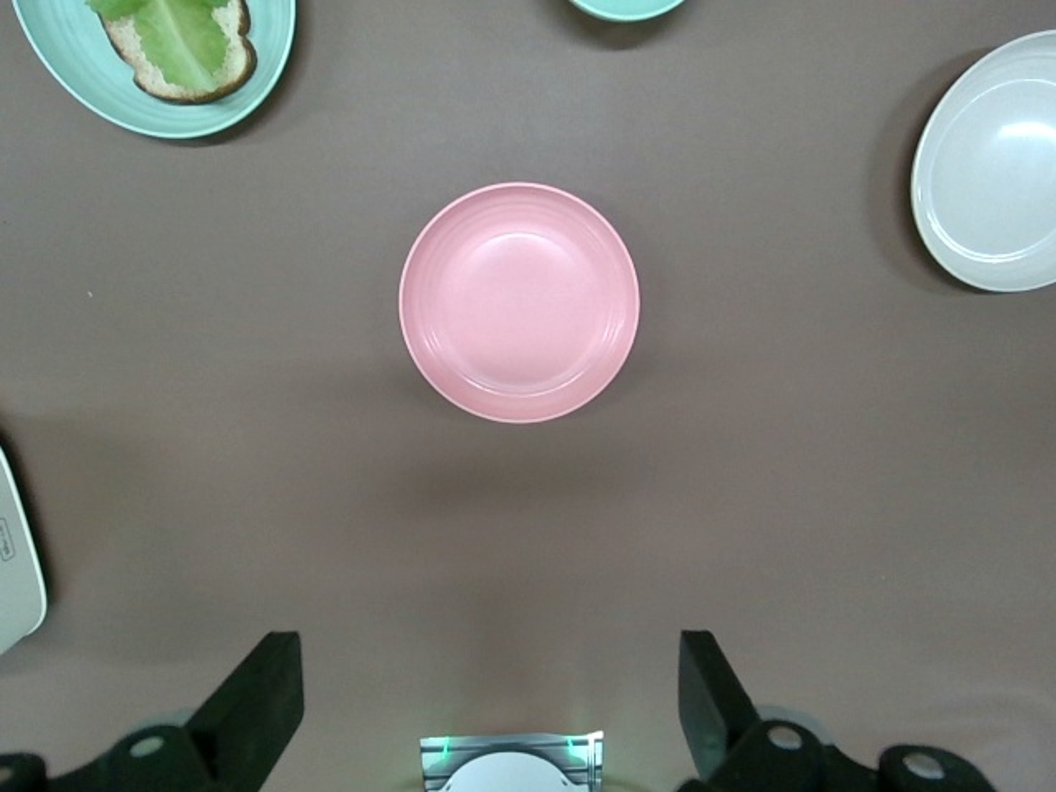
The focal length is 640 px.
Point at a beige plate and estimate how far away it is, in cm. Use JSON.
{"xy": [995, 164], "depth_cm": 51.6}
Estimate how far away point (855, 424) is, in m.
0.587
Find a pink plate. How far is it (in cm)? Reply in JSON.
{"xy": [518, 301], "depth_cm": 54.5}
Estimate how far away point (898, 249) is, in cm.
54.4
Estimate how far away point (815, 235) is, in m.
0.539
